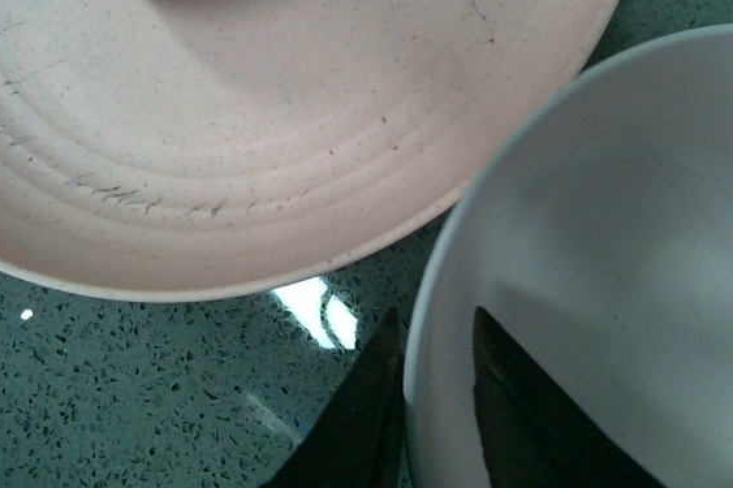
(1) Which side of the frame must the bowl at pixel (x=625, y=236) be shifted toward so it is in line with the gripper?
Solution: left
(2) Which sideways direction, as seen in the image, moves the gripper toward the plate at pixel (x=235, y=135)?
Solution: left
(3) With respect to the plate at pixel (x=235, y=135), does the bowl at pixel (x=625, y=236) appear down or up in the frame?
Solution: down
